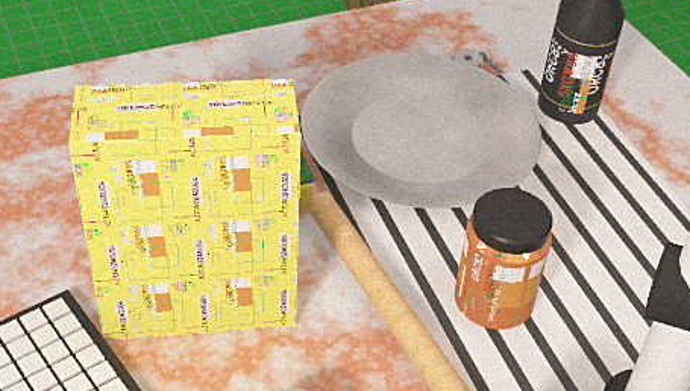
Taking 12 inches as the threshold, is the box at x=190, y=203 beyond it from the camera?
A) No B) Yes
B)
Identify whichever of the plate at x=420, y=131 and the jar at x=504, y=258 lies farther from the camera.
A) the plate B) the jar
A)
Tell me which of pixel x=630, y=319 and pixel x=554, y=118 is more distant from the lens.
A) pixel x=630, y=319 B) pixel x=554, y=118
B)
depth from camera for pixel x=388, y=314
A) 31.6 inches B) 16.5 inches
A)
